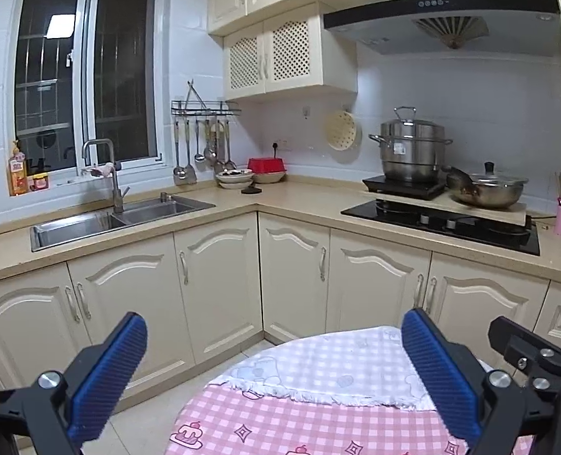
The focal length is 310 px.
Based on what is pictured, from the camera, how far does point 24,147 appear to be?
1161mm

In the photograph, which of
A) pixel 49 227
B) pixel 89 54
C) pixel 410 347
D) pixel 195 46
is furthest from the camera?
pixel 195 46

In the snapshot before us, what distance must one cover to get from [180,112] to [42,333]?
1.38 meters

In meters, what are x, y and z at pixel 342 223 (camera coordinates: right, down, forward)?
(0.227, -0.015, 1.123)

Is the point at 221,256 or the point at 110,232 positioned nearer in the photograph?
the point at 110,232

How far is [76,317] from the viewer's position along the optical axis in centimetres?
91.6

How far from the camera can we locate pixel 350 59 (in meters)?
1.45

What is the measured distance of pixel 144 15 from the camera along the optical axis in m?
1.42

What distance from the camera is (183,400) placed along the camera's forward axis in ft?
4.02

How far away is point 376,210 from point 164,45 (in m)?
1.49

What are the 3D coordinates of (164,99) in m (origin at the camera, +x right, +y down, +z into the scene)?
(-0.670, -0.741, 1.615)

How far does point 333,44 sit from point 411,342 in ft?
5.13

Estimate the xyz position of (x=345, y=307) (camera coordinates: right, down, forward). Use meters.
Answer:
(0.263, 0.320, 1.211)

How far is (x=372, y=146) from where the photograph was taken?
1.57 m

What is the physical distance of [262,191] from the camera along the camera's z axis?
169.2 centimetres

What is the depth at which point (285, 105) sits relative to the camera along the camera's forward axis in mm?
1924

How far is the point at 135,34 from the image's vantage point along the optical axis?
1.43m

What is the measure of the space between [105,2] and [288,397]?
200.9cm

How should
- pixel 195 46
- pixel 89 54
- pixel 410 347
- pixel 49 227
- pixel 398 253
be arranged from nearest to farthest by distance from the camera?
pixel 410 347 → pixel 398 253 → pixel 49 227 → pixel 89 54 → pixel 195 46

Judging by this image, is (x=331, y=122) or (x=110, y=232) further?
(x=331, y=122)

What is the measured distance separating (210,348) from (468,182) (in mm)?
1302

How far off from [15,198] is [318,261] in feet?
4.83

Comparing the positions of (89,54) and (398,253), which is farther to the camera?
(89,54)
